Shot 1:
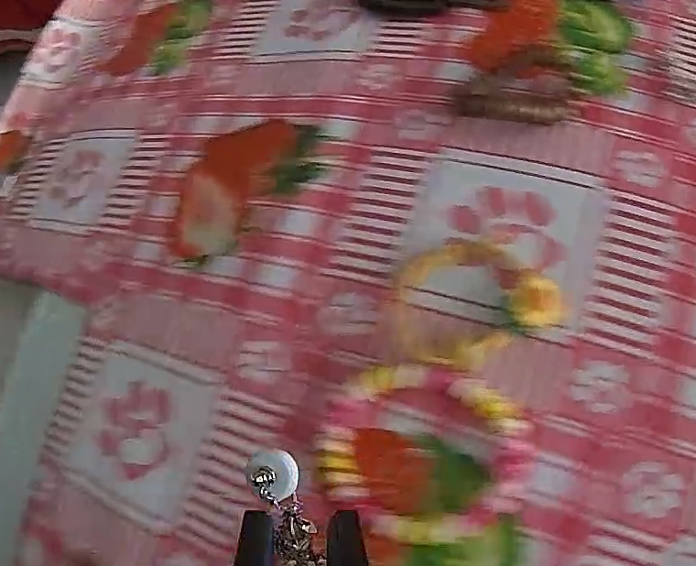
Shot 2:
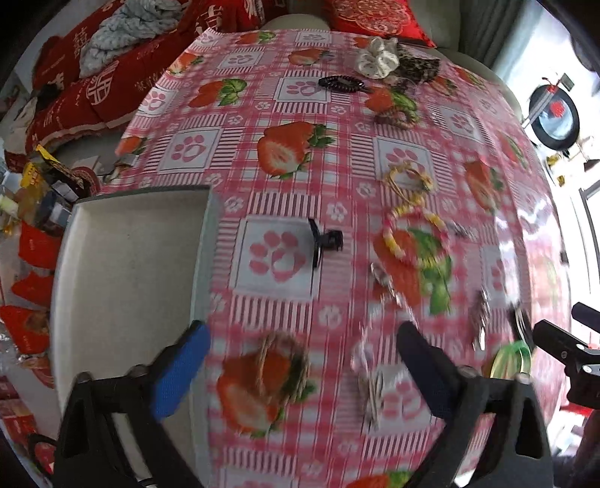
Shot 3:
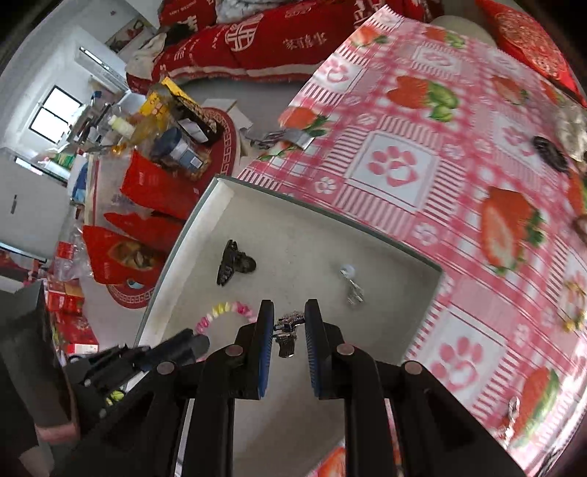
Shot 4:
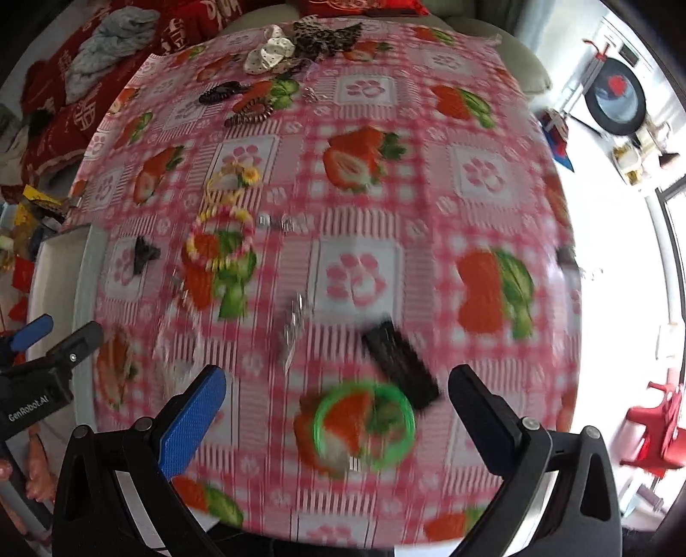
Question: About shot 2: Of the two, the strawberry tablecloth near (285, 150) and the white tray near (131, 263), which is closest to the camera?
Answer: The white tray.

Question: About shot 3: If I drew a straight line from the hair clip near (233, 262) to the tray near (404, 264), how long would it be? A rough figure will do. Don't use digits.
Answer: Fourteen centimetres.

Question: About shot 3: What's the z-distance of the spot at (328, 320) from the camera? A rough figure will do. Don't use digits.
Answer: Sixteen centimetres.

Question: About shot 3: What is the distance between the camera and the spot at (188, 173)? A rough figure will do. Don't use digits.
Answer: Fifty-three centimetres.

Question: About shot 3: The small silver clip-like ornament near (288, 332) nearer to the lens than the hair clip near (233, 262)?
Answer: Yes.

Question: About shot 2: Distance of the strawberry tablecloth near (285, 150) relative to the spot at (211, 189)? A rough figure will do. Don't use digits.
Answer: Ten centimetres.

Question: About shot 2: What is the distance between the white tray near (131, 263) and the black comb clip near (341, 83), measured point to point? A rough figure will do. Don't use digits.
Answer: Thirty-five centimetres.

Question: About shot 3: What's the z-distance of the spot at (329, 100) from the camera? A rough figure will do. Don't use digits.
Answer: Twenty-three centimetres.

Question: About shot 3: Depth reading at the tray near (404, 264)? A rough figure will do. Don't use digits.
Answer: Fourteen centimetres.

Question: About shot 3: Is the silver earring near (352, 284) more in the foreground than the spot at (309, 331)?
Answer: No.

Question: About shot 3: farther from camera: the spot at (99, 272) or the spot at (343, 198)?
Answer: The spot at (99, 272).

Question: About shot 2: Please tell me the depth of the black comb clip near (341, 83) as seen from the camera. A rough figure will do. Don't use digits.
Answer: Twenty-six centimetres.

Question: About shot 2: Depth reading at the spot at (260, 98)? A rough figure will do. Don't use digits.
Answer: Twenty-six centimetres.

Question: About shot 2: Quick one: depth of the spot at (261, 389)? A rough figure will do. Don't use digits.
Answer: Seventeen centimetres.

